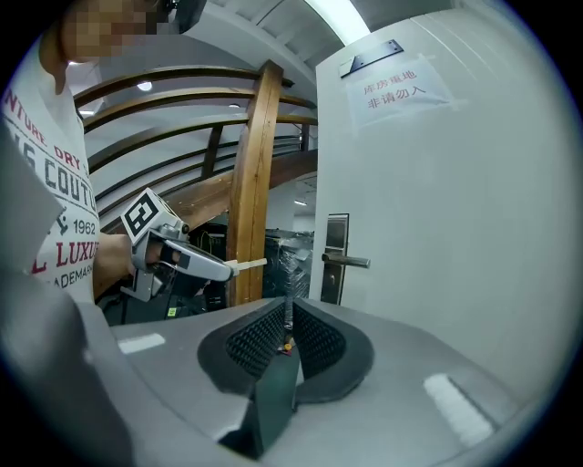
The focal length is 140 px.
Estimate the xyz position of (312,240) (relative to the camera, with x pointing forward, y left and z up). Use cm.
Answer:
(124.4, -20.4, -8.0)

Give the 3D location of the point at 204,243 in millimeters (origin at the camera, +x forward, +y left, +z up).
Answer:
(988, 682, -91)

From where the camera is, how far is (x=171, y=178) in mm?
1475

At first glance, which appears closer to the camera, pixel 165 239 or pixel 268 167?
pixel 165 239

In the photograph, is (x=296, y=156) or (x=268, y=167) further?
(x=296, y=156)

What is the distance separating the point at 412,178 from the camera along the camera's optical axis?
257 mm

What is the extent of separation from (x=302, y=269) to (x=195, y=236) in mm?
916

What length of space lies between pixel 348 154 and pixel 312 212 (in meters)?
3.509

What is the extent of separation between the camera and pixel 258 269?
70.1 cm

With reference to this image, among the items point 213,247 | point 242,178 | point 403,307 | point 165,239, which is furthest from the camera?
point 213,247

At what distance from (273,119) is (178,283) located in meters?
0.934

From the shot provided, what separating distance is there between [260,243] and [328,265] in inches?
15.46

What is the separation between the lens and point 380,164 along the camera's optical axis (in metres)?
0.319

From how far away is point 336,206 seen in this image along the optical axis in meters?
0.431

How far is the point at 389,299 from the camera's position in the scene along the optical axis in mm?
285

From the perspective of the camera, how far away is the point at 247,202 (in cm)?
63.7

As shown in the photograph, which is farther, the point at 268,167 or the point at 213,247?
the point at 213,247

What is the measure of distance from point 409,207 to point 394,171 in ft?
0.331

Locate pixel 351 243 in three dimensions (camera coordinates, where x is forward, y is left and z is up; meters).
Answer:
(0.386, -0.179, -0.034)

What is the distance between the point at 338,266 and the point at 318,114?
2.073 feet

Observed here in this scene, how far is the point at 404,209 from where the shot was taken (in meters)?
0.274

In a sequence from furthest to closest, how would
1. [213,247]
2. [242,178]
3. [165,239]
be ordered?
[213,247] > [242,178] > [165,239]

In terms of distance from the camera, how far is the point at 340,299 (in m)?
0.391
